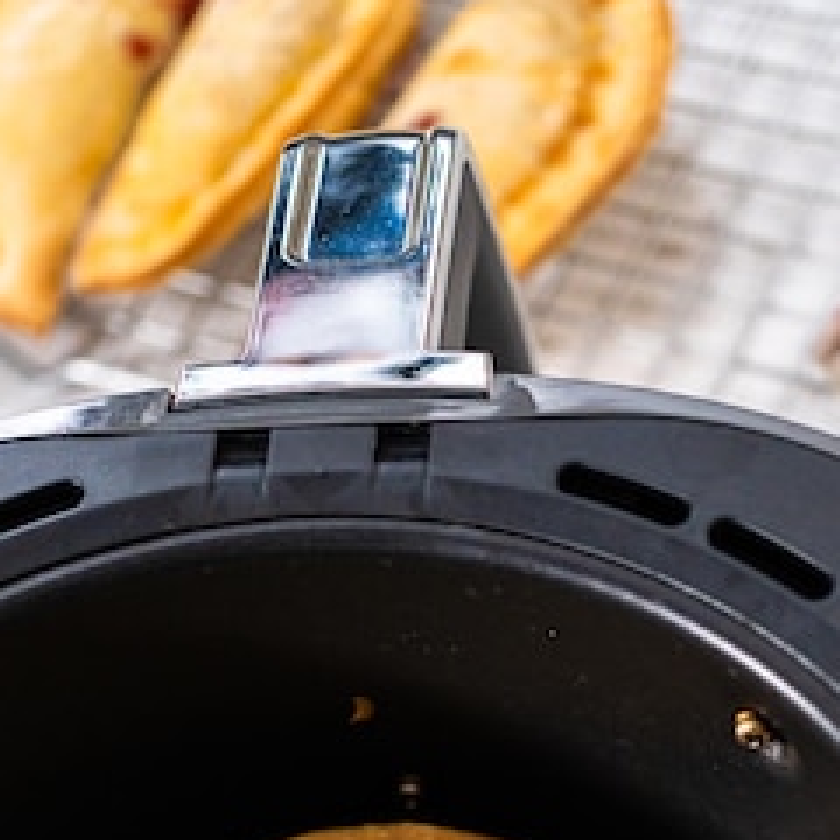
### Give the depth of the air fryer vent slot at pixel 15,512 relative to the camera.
The camera is 70.3 centimetres from the air fryer vent slot at pixel 15,512.

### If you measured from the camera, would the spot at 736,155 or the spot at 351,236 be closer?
The spot at 351,236 is the nearer one.

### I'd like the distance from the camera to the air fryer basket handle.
I'd estimate 72.3 centimetres.

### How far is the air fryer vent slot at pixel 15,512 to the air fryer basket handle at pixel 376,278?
Around 7.6 centimetres.

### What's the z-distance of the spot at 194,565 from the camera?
69.7 centimetres.

